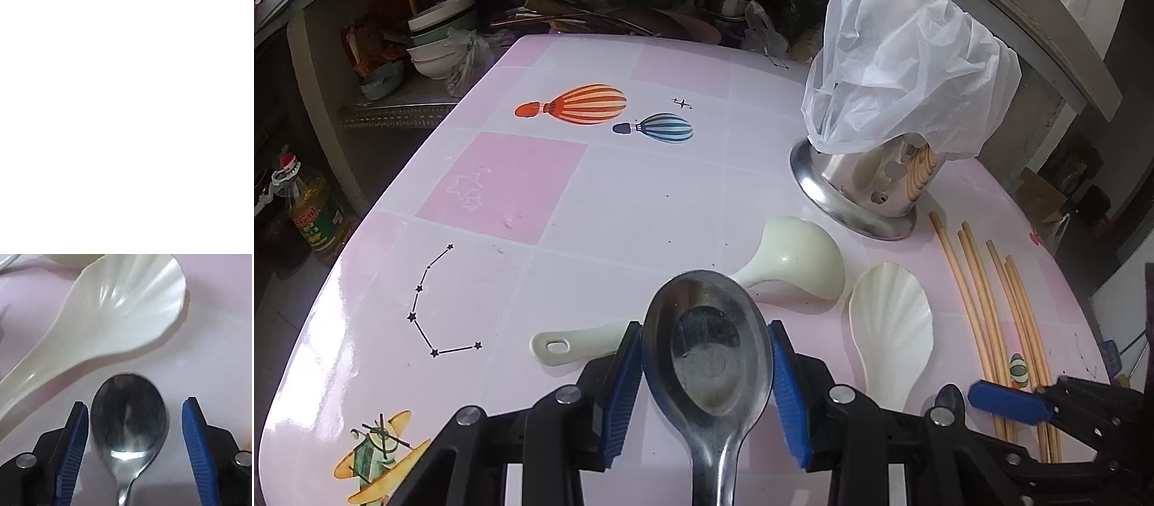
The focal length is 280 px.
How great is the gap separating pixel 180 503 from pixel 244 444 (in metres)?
0.042

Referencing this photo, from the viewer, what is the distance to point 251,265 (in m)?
0.159

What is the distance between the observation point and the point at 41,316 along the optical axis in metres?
0.171

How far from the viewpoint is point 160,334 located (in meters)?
0.141

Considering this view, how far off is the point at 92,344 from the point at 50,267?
81 mm

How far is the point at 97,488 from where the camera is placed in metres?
0.130

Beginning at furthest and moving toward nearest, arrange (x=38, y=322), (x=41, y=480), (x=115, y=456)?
(x=38, y=322) → (x=115, y=456) → (x=41, y=480)

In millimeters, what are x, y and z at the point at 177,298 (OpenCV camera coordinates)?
(28, -44, 145)

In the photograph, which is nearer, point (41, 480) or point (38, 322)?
point (41, 480)

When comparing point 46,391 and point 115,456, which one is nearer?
point 115,456

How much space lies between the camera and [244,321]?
0.146 meters

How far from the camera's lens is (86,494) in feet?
0.425

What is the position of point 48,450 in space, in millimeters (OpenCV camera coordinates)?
(-26, 25, 91)

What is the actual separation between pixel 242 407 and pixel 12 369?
125mm

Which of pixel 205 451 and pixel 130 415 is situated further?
pixel 130 415

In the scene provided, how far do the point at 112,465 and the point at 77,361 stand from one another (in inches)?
2.24

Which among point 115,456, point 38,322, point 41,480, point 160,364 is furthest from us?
point 38,322

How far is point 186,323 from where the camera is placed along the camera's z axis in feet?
0.501

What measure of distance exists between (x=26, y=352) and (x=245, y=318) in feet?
0.437

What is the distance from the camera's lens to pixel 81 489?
0.429 feet

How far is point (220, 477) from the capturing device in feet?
0.252

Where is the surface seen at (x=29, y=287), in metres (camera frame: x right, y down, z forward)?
(-0.070, -0.064, 0.182)

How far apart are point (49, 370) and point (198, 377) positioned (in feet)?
0.259
